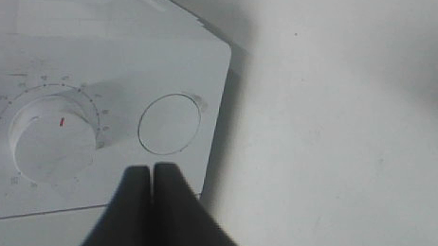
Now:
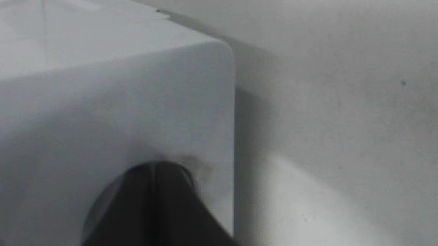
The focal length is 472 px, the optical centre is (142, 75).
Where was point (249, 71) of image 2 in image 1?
[240, 63]
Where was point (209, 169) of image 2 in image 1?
[206, 106]
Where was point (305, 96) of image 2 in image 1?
[263, 80]
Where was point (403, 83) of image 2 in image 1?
[301, 80]
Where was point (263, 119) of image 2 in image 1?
[241, 90]
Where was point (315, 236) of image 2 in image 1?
[252, 152]
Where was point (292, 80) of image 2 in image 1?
[259, 71]
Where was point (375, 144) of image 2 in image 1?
[286, 107]
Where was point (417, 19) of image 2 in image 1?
[311, 52]
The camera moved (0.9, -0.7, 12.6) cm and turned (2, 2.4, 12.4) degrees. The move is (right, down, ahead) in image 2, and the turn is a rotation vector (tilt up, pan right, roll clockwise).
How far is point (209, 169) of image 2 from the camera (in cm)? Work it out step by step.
Match in image 1: (206, 106)
Lens distortion: small
With the camera's turn undone = (206, 106) rotated by (-2, -2.4, -12.4) degrees = (193, 110)
Parallax in y = 110 - 169 = -59 px
Pixels from centre = 110 - 75 = 35 px
Depth = (focal length × move down - pixels from centre × move ahead) / parallax = (472 × (-0.7) - 35 × 12.6) / (-59) = (-330.4 - 441) / (-59) = -771.4 / (-59) = 13.1 cm
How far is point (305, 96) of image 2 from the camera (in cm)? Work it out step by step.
Match in image 1: (263, 80)
Lens distortion: small
With the camera's turn undone = (263, 80) rotated by (-2, -2.4, -12.4) degrees = (242, 72)
Parallax in x = 242 - 305 = -63 px
Pixels from centre = 242 - 142 = 100 px
Depth = (focal length × move right - pixels from centre × move ahead) / parallax = (472 × 0.9 - 100 × 12.6) / (-63) = (424.8 - 1260) / (-63) = -835.2 / (-63) = 13.3 cm
